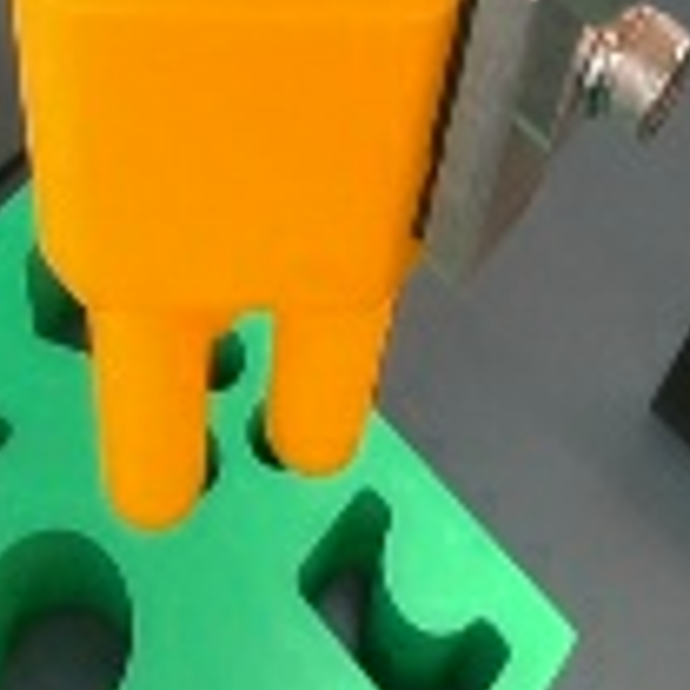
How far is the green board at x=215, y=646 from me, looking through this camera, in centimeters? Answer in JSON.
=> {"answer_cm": 33.4}
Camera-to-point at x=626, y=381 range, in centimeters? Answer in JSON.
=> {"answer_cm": 45.3}
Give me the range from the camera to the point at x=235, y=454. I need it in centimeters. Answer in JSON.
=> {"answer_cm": 36.1}
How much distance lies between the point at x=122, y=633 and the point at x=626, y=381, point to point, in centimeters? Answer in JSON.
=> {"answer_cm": 22.2}
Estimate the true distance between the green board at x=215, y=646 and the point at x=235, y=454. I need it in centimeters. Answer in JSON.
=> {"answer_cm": 5.1}
